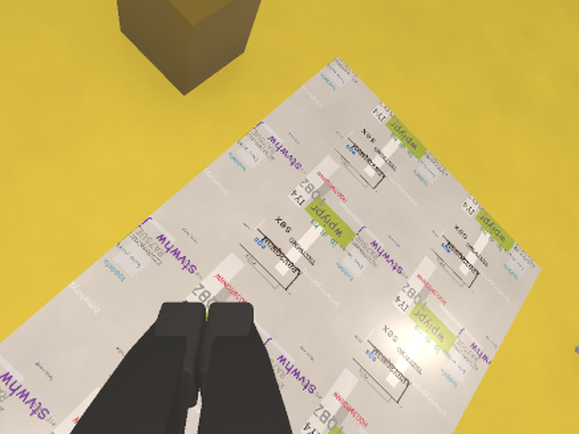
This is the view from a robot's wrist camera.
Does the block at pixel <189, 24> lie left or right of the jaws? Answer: I'd say left.
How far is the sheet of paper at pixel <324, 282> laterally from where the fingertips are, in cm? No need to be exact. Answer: For the sheet of paper at pixel <324, 282>: 5 cm right.
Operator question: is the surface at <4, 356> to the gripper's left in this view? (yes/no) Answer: Yes.
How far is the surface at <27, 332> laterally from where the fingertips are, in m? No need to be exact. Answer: Looks like 0.09 m left.
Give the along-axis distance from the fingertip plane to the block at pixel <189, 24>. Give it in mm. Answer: Roughly 116 mm ahead of the tips.
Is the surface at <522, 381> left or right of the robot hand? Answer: The surface at <522, 381>? right.
